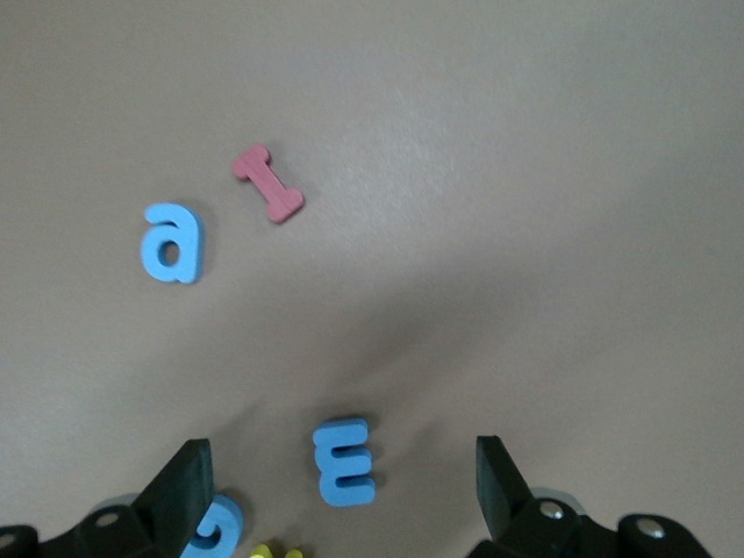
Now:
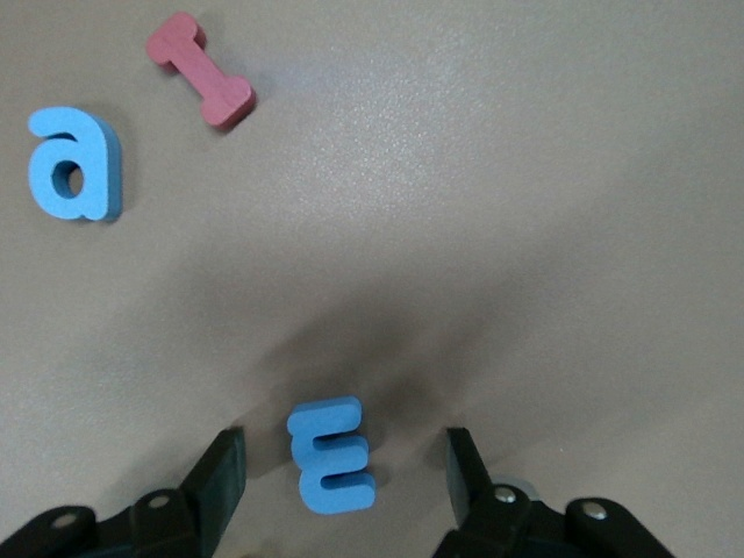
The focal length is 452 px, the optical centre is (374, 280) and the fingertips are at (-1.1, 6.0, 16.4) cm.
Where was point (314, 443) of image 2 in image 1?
[332, 452]
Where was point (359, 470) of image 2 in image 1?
[364, 474]
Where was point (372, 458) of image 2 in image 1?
[374, 465]
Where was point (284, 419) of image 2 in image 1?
[310, 433]
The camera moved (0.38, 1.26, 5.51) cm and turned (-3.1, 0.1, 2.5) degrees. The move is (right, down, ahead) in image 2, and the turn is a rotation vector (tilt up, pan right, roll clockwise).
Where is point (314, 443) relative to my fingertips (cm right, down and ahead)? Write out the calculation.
In image 1: (332, 452)
Lens distortion: small
With the camera's turn undone = (332, 452) rotated by (3.1, -0.1, -2.5) degrees = (339, 426)
Shift in x = 339 − 314 = 25 px
Pixels from centre = 339 − 374 = -35 px
Depth = (focal length × move right − pixels from centre × move ahead) ÷ shift = (452 × 0.38 − (-35) × 5.51) ÷ 25 = (171.76 − (-192.85)) ÷ 25 = 364.61 ÷ 25 = 14.6 cm
Right of the camera = (x − centre x) × depth ÷ focal length = (314 − 374) × 14.6 ÷ 452 = -1.9 cm
Down from the camera = (y − centre y) × depth ÷ focal length = (443 − 280) × 14.6 ÷ 452 = 5.3 cm
From the fingertips = (right, down, depth) − fingertips = (-1.9, 5.3, 14.6) − (-1.1, 6.0, 16.4) = (-0.8, -0.7, -1.8) cm
Between the fingers? yes
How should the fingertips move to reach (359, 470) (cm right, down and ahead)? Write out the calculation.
In image 1: (364, 474)
Lens distortion: small
With the camera's turn undone = (364, 474) rotated by (3.1, -0.1, -2.5) degrees = (371, 446)
Shift in y = 446 − 470 = -24 px
Pixels from centre = 446 − 280 = 166 px
Depth = (focal length × move down − pixels from centre × move ahead) ÷ shift = (452 × 1.26 − 166 × 5.51) ÷ (-24) = (569.52 − 914.66) ÷ (-24) = -345.14 ÷ (-24) = 14.4 cm
Right of the camera = (x − centre x) × depth ÷ focal length = (359 − 374) × 14.4 ÷ 452 = -0.5 cm
Down from the camera = (y − centre y) × depth ÷ focal length = (470 − 280) × 14.4 ÷ 452 = 6.1 cm
From the fingertips = (right, down, depth) − fingertips = (-0.5, 6.1, 14.4) − (-1.1, 6.0, 16.4) = (0.6, 0.1, -2.0) cm
Between the fingers? yes
